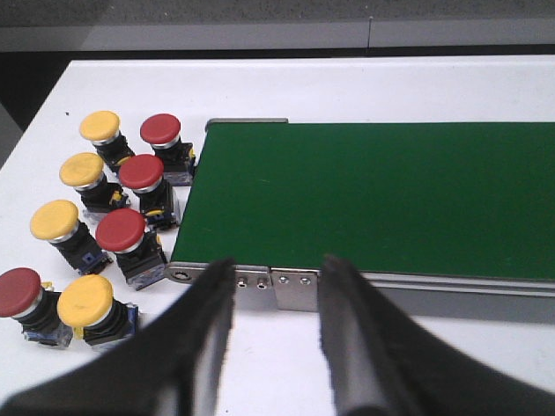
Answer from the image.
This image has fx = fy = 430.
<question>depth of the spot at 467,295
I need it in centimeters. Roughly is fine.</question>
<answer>about 36 centimeters</answer>
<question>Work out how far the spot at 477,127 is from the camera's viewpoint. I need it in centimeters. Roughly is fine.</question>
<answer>about 37 centimeters</answer>
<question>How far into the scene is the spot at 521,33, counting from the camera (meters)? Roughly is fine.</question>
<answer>about 0.50 meters</answer>
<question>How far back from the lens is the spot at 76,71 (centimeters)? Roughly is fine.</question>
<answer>about 59 centimeters</answer>
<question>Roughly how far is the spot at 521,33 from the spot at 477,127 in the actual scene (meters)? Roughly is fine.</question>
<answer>about 0.22 meters</answer>
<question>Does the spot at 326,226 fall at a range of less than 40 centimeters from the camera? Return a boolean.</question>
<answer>true</answer>
